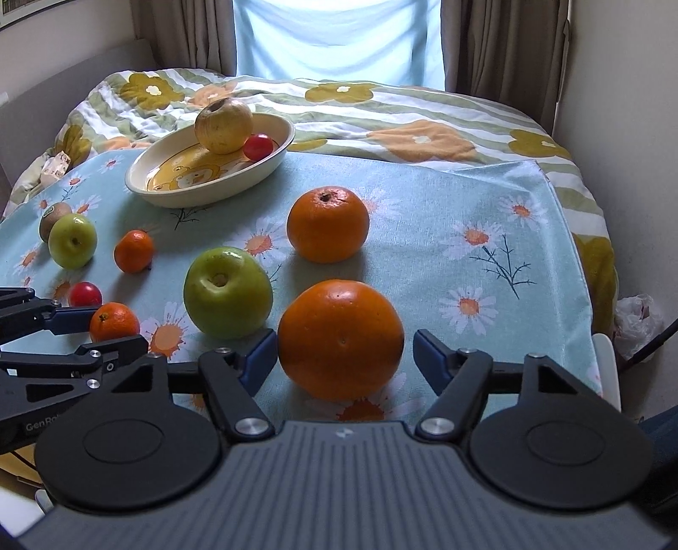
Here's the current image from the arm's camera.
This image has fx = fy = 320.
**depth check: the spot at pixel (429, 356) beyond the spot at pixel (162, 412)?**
Yes.

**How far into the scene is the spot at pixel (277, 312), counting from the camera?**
It's roughly 19.6cm from the lens.

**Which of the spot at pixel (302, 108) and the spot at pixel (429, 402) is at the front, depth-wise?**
The spot at pixel (429, 402) sits closer.

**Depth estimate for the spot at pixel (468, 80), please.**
The camera is 118.5cm from the spot at pixel (468, 80).

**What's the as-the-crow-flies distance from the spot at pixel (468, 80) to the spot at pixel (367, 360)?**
148.1cm

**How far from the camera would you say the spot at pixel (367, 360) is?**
Its depth is about 11.7cm.

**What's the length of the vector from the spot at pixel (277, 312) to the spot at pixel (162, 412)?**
Somewhere around 14.1cm.

